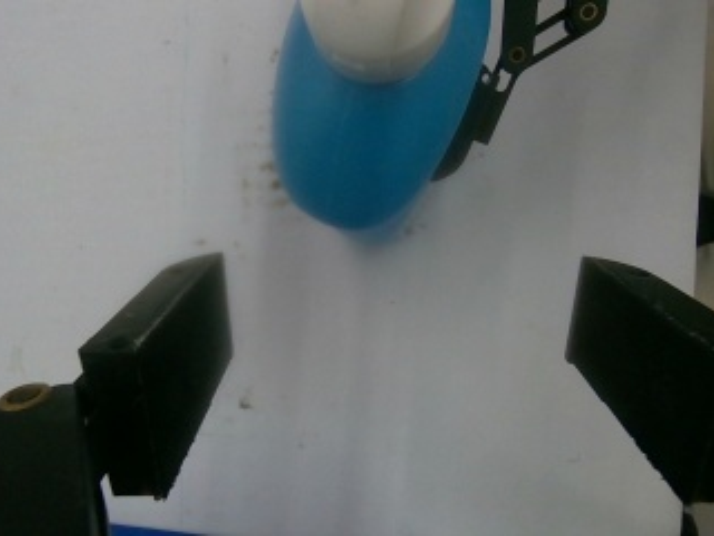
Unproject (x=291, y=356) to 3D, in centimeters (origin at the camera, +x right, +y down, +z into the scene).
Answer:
(-4.0, 5.3, 29.1)

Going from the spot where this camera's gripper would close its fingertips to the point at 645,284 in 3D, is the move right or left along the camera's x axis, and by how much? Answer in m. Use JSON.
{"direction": "right", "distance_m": 0.043}

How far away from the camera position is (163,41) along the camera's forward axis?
0.969 ft

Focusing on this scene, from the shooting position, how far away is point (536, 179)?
0.276 m

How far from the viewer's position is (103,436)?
0.069 metres

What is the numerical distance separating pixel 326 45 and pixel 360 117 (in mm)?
20

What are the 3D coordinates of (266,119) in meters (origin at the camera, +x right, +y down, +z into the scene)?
(-0.054, -0.089, 0.290)

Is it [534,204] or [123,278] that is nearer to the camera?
[534,204]

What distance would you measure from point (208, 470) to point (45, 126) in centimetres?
23.9

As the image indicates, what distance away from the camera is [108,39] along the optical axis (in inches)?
11.75

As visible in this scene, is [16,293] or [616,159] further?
[16,293]

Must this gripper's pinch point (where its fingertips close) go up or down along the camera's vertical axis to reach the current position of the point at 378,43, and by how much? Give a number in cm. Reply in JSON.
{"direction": "up", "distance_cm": 5.3}

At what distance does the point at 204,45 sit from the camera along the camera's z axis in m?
0.293

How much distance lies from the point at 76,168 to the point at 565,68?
0.984 feet

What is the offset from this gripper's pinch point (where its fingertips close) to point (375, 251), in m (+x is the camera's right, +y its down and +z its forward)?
(0.002, -0.017, 0.172)

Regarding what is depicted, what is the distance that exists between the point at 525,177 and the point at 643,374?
0.697 ft

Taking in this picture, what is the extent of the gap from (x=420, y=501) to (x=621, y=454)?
0.118 meters

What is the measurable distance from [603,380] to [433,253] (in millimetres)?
192

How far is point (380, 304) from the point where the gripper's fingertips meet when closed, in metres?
0.173

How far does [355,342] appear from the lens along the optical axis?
0.287m

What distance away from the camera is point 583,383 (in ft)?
0.907

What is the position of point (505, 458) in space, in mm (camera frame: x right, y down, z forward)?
(86, 111, 281)

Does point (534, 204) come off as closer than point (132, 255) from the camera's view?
Yes

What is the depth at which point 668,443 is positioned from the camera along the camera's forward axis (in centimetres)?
7.7

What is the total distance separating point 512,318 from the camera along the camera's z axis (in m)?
0.279
